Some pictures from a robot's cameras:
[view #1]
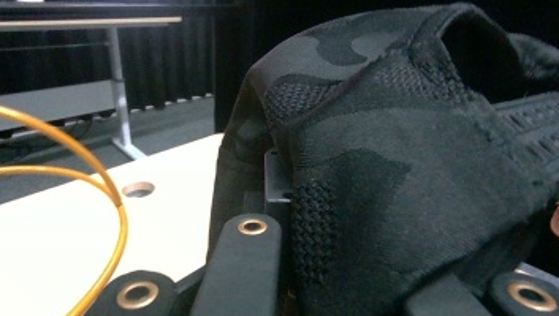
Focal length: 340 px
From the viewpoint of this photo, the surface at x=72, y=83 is one hundred eighty-eight centimetres away.
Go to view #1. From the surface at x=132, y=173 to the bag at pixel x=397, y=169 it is fifty-six centimetres.
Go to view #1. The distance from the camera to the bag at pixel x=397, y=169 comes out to seven centimetres.
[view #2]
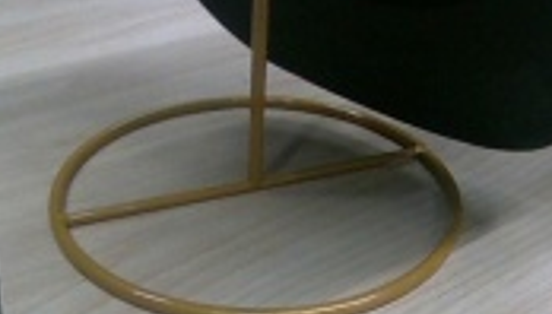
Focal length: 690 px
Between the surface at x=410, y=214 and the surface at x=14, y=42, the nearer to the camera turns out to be the surface at x=410, y=214.
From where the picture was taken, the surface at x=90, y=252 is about twenty-four centimetres away.
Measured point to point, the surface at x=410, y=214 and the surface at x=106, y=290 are twelve centimetres apart.
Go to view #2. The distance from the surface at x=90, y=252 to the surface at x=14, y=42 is twenty-two centimetres.
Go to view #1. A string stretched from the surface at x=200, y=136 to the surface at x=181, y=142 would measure fourteen centimetres.
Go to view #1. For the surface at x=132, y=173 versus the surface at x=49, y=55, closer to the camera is the surface at x=132, y=173.
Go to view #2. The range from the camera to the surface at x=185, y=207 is twenty-seven centimetres.
